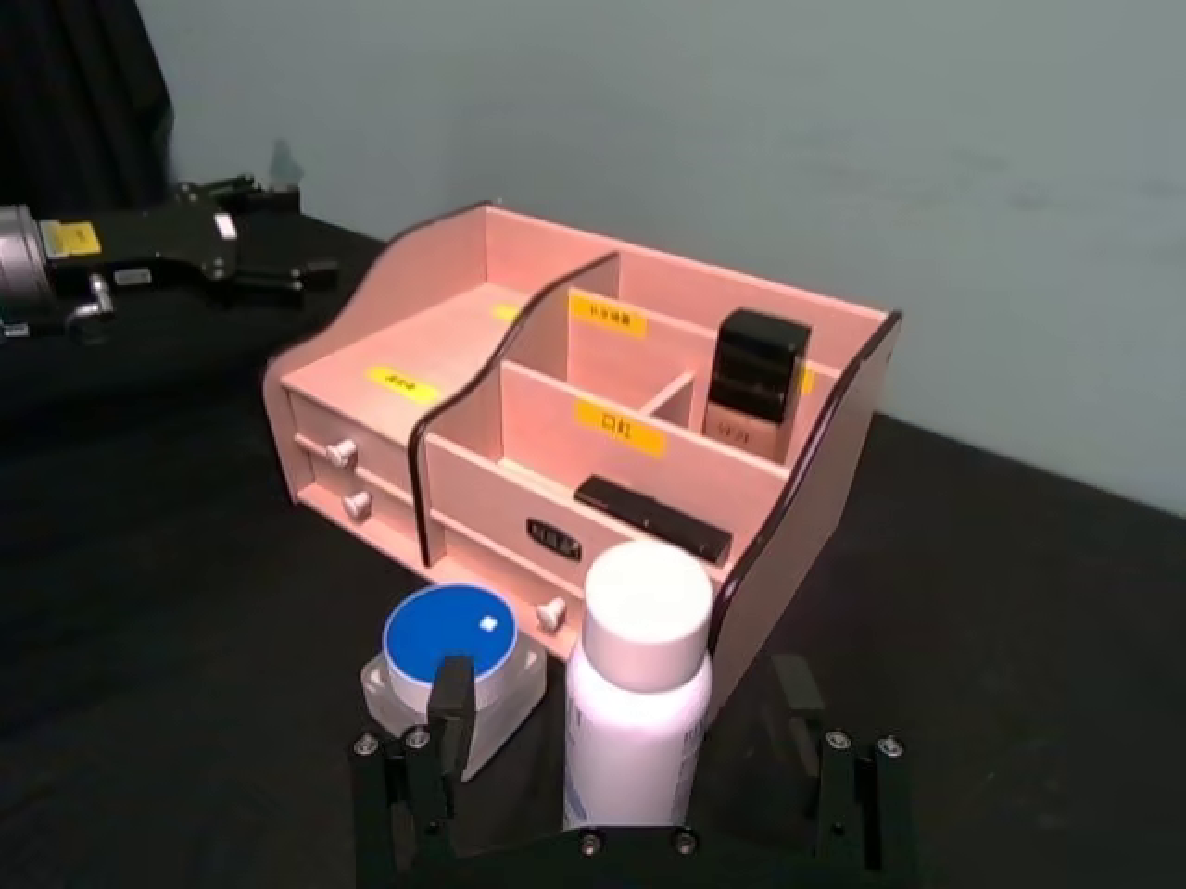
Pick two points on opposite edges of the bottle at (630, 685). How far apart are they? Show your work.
Physical span ~ 4.1 cm
Edge pixels: (568, 684), (711, 687)
Apparent span = sqrt((711 - 568)**2 + (687 - 684)**2) = 143 px
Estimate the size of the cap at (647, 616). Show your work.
Physical span ~ 4.1 cm
Edge pixels: (644, 692), (650, 542)
Apparent span = sqrt((650 - 644)**2 + (692 - 542)**2) = 150 px
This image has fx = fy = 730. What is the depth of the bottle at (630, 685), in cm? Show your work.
Distance from the camera = focal length * physical span / apparent span = 730 * 4.1 / 143 = 20.9 cm
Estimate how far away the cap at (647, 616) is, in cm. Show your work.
Distance from the camera = focal length * physical span / apparent span = 730 * 4.1 / 150 = 20.0 cm
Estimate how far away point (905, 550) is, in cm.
41.9
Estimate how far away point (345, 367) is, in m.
0.41
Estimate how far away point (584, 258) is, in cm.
45.2
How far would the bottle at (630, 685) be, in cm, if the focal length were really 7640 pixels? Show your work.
Distance from the camera = focal length * physical span / apparent span = 7640 * 4.1 / 143 = 219.0 cm
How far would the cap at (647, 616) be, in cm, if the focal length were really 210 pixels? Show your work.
Distance from the camera = focal length * physical span / apparent span = 210 * 4.1 / 150 = 5.7 cm
